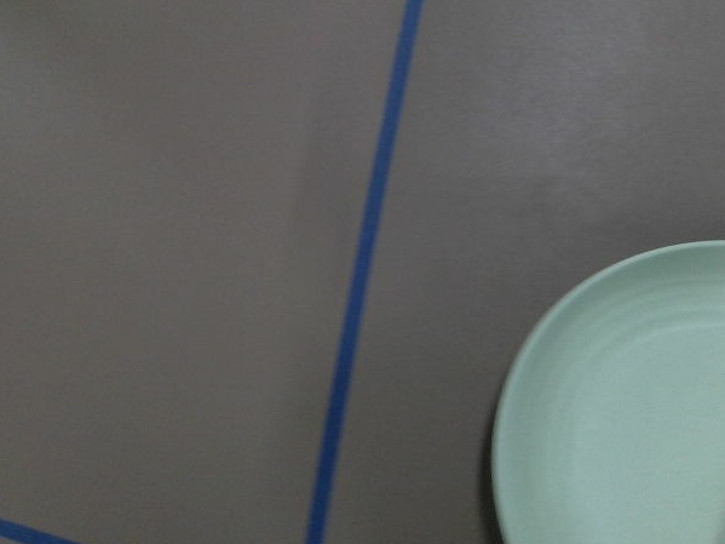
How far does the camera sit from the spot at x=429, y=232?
Close to 0.314 metres.
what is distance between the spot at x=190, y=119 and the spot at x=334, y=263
The distance is about 0.131 metres.
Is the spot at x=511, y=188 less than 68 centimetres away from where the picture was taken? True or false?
True.
